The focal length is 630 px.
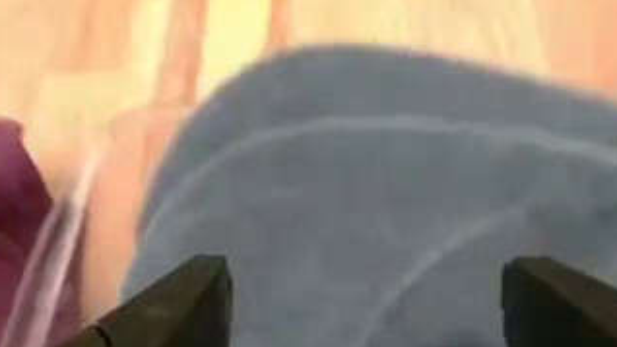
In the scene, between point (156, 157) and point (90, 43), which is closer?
point (156, 157)

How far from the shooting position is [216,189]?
247 mm

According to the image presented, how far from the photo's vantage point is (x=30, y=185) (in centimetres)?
27.8

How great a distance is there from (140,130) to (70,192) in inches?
1.87

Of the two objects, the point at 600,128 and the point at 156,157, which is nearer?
the point at 600,128

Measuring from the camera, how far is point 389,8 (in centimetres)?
34.8

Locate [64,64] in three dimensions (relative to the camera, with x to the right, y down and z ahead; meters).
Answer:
(-0.140, -0.063, 0.357)

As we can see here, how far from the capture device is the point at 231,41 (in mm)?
350

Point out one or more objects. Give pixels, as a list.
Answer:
- grey-blue hat (458, 256)

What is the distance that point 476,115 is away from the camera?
0.256 meters

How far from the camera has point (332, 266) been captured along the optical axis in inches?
9.33

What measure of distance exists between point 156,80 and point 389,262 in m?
0.179

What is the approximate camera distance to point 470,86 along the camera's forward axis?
0.864 feet

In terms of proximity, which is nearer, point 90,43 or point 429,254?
point 429,254

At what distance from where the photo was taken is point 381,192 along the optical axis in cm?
24.5

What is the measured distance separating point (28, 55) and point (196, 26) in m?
0.101

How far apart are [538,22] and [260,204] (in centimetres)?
19.0

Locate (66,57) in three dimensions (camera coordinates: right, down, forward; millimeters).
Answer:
(-140, -67, 359)
